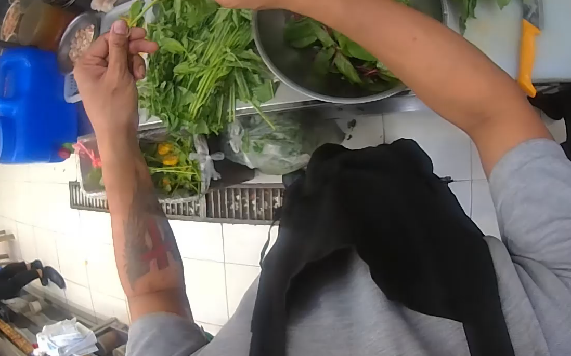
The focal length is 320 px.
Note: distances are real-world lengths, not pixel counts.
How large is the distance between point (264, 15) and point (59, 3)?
2.051ft

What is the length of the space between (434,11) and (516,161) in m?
0.377

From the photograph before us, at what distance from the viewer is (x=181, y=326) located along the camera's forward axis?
12.78 inches

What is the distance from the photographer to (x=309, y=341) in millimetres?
225

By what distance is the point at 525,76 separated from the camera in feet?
1.410

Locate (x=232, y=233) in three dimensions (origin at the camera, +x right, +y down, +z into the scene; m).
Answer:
(-0.271, 0.286, 1.612)

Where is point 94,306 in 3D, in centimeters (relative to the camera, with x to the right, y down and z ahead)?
(-149.4, 106.7, 207.1)

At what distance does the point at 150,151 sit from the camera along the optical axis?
1.181 metres

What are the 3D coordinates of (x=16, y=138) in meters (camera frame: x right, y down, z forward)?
(-0.661, -0.082, 0.572)

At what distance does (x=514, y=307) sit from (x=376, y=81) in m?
0.429

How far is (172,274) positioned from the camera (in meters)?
0.399

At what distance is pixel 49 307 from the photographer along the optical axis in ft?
7.025

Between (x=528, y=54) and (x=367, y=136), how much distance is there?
0.936m

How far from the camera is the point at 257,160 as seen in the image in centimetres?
107.0

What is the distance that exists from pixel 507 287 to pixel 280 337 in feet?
0.578

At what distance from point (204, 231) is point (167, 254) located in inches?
52.32

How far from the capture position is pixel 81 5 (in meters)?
0.657

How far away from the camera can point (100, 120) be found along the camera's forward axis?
0.285 meters
